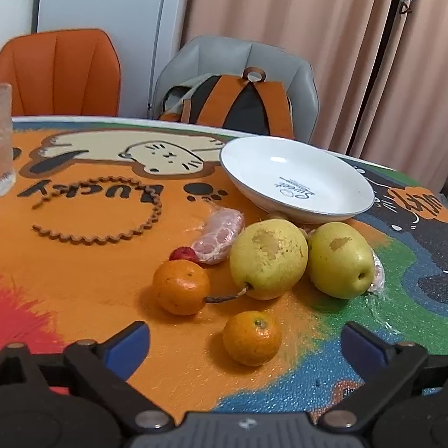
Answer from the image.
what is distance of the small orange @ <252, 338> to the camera 20.6 cm
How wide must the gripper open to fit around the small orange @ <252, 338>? 4.2 cm
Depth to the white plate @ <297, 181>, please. 44.8 cm
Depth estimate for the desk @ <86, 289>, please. 23.9 cm
